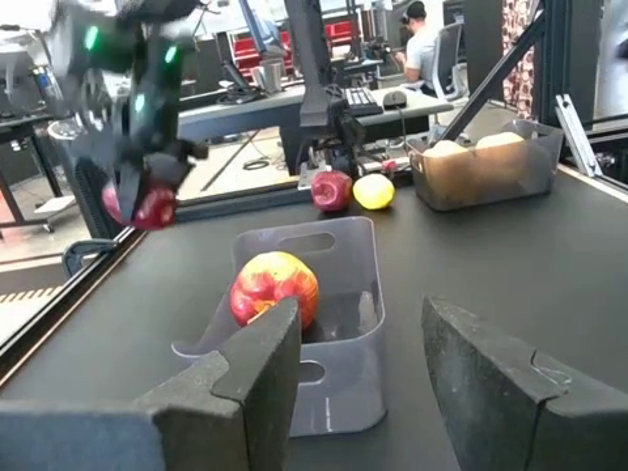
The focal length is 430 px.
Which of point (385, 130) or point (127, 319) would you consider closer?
point (127, 319)

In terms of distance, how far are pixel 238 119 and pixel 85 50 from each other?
2.244 ft

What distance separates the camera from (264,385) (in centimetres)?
6.8

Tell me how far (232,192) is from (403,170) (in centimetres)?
32.5

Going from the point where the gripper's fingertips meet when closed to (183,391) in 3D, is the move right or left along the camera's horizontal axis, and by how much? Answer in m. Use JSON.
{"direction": "left", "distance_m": 0.032}

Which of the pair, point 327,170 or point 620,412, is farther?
point 327,170

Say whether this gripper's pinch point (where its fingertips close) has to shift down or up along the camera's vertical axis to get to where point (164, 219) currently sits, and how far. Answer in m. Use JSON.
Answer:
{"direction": "up", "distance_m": 0.040}

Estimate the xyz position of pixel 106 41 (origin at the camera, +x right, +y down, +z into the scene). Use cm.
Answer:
(-20.3, -19.0, 41.8)

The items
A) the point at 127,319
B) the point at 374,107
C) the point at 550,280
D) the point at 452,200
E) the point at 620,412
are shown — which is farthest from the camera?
the point at 374,107

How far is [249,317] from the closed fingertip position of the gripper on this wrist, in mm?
276

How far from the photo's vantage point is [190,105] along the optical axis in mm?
1233

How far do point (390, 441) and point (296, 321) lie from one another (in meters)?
0.223

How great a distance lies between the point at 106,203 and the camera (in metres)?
0.488

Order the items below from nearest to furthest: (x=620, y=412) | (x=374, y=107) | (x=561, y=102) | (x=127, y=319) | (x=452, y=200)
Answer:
(x=620, y=412)
(x=127, y=319)
(x=452, y=200)
(x=561, y=102)
(x=374, y=107)

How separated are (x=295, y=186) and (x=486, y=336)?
74.6 cm

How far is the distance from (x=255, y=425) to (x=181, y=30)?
19.35 inches

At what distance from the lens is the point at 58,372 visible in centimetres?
40.6

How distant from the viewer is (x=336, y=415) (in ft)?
0.935

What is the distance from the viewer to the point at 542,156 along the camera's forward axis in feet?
1.881

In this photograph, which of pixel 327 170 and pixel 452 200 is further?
pixel 327 170

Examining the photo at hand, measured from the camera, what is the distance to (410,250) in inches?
20.33

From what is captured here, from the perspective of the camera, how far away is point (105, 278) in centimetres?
60.0

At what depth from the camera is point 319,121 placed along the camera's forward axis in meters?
0.673

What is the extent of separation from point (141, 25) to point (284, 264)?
0.970ft

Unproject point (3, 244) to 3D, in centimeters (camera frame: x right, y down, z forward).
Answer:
(-258.9, 7.1, 355.9)

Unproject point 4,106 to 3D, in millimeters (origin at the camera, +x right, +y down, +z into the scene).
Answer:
(-2439, -1016, 3375)

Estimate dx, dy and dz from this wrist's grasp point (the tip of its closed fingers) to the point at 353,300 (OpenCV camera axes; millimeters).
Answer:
(28, 46, 322)
